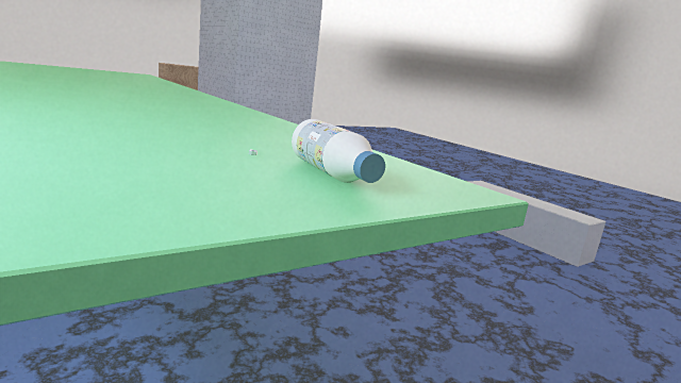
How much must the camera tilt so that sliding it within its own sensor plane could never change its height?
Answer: 75°
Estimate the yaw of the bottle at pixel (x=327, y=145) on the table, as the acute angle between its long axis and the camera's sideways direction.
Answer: 61°
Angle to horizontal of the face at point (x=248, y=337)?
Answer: 0°
